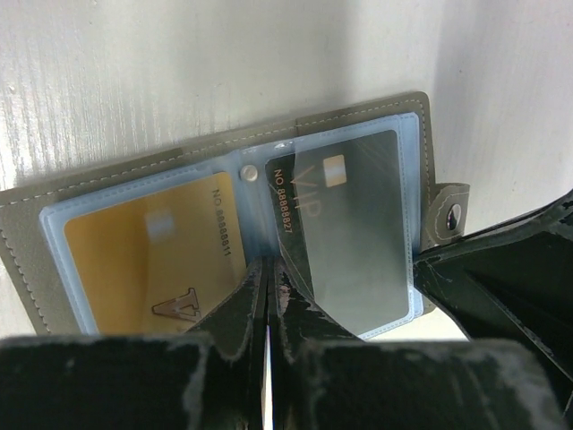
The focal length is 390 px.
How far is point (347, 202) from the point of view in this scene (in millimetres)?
150

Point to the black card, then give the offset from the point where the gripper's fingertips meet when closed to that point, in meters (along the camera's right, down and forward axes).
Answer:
[348,233], offset (0.031, -0.012, 0.003)

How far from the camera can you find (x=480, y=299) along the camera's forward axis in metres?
0.133

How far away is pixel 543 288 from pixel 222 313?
0.291ft

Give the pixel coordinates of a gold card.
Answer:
(139,260)

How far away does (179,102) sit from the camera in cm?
12.7

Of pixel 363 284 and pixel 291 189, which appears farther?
pixel 363 284

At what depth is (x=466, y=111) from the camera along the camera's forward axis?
0.559ft

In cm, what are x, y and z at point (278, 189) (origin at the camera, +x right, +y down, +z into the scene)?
(-0.3, -0.9, 13.8)

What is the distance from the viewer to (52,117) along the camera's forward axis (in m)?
0.114

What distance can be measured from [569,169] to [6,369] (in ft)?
0.804

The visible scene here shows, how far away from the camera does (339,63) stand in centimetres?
14.4

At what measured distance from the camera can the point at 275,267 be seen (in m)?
0.128

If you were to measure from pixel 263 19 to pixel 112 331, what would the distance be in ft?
0.381

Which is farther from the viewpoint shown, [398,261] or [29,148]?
[398,261]

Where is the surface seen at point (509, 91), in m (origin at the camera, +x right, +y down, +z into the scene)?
(0.101, -0.056, 0.176)

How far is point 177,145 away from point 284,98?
0.042 meters

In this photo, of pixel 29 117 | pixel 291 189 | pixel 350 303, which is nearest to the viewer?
pixel 29 117

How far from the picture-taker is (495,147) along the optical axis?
0.181 m
